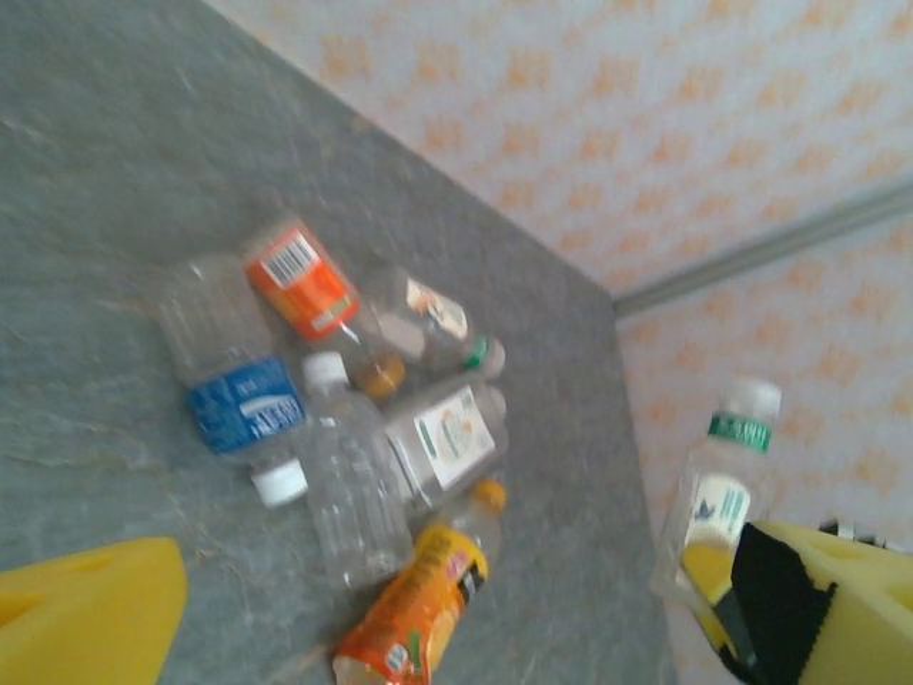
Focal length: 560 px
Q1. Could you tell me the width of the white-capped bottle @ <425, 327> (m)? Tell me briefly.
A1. I'd estimate 0.069 m.

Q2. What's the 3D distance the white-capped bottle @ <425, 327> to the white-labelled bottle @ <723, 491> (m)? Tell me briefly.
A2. Close to 0.263 m.

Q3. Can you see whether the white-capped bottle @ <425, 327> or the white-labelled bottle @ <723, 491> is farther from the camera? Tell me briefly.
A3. The white-capped bottle sits farther back.

